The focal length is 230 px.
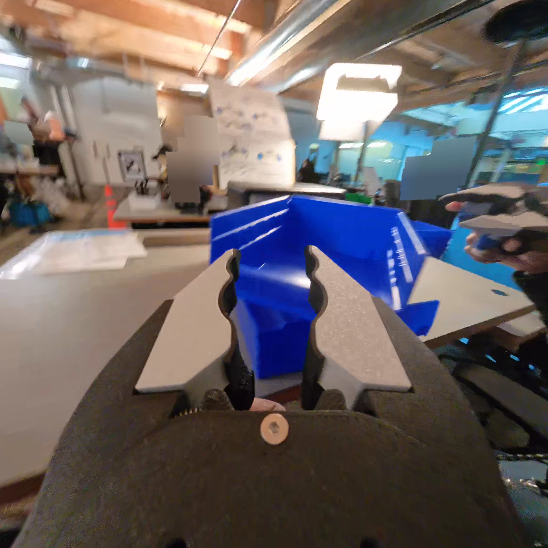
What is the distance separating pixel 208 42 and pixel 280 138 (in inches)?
216.13

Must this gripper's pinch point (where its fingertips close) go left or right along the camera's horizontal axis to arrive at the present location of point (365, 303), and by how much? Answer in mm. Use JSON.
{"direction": "right", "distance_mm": 36}

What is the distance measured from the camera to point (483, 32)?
4.172ft

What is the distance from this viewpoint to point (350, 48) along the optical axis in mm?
2898

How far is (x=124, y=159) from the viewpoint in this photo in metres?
2.543

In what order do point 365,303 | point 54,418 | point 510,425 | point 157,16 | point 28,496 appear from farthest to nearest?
1. point 157,16
2. point 510,425
3. point 54,418
4. point 28,496
5. point 365,303

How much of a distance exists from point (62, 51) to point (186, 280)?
7.551 meters

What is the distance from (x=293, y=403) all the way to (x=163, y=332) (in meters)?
0.299

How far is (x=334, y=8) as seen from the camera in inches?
109.76

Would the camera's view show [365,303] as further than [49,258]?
No

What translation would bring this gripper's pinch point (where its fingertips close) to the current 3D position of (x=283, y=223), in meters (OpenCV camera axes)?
(0.018, -0.083, 0.305)

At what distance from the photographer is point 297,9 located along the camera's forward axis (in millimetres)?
2615

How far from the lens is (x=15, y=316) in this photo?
1.231 ft

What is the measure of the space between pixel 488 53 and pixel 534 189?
673.8 cm

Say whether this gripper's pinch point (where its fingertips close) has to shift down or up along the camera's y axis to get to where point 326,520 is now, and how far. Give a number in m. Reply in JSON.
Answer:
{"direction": "down", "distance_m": 0.058}

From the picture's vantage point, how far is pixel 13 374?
0.930 feet

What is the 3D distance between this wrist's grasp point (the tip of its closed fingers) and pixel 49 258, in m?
0.689

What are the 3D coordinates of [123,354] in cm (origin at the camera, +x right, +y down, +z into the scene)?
(-4.7, 2.5, 7.1)

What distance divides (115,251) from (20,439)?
0.515m

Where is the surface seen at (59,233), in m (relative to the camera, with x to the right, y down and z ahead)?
(-0.670, -0.125, 0.718)

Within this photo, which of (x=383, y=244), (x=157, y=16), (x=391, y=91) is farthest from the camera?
(x=157, y=16)

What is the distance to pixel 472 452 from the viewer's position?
0.164 ft

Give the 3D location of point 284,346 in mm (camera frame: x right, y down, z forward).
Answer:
(13, 89, 282)

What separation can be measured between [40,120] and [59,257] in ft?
21.018

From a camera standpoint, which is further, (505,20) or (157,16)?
(157,16)

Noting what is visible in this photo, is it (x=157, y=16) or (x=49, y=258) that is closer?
(x=49, y=258)

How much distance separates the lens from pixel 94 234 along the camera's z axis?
0.746m
